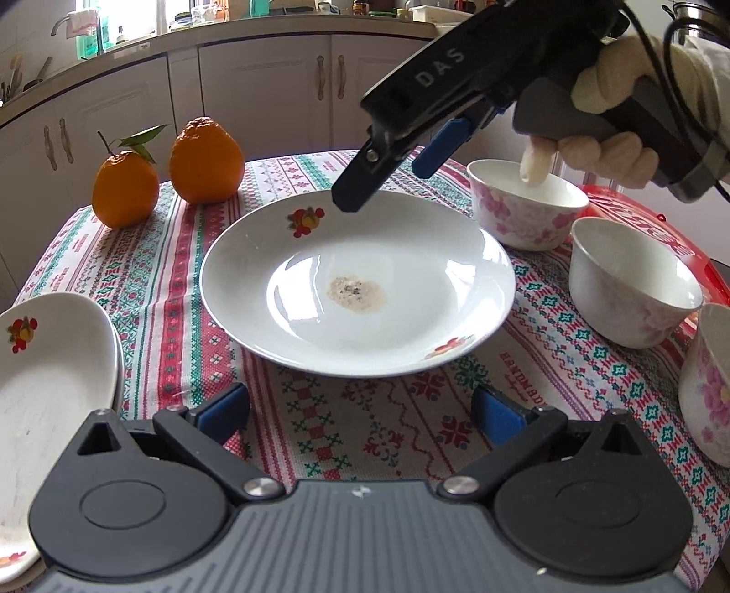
Going by depth from the camera, is the spot at (x=577, y=120) the nearer one relative to the spot at (x=612, y=229)?
yes
For this image, determine the depth of the spot at (x=594, y=523). I need it in centimeters. Round it. Write numbers in words.
four centimetres
Distance of the spot at (x=505, y=230) from the lens in centimeters? Round it. Write numbers in words.
twenty-four centimetres
Which sits further from the lens, the spot at (x=302, y=217) or the spot at (x=208, y=264)?
the spot at (x=302, y=217)
In three-dimensional space, how far apart are the spot at (x=612, y=229) and the spot at (x=302, y=217) in centimeters? Round it. Write numbers in words.
twenty-four centimetres
